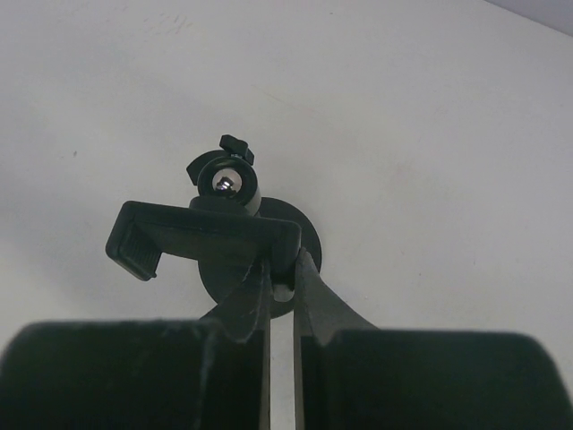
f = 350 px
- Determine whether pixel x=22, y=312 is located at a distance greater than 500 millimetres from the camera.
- No
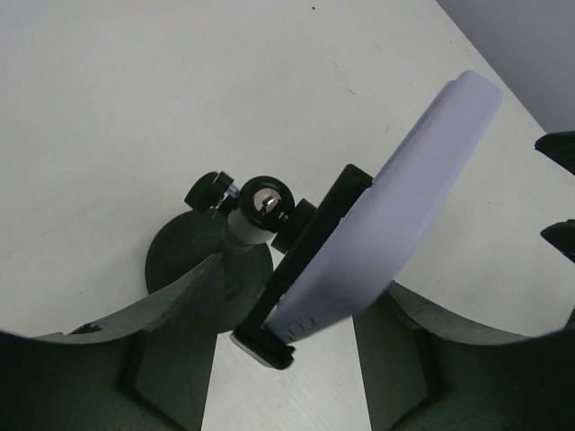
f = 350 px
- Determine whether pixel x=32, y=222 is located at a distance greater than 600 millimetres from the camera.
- No
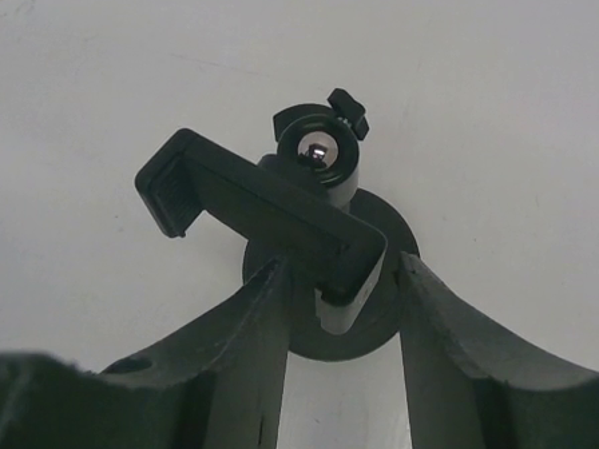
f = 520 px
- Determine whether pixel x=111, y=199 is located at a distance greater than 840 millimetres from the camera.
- No
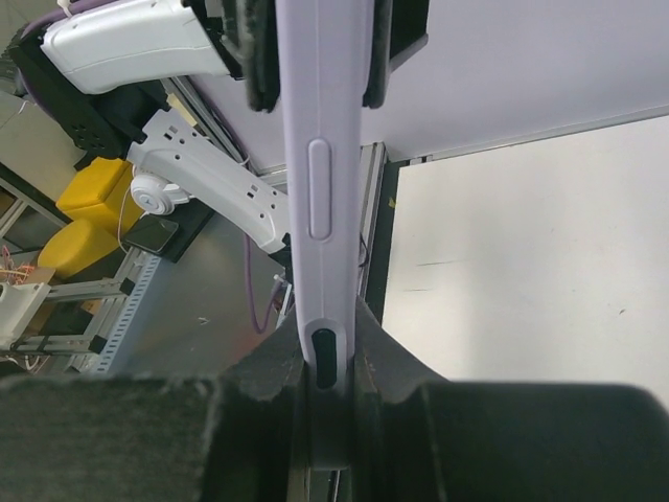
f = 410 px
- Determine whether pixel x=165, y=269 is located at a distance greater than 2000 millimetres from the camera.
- No
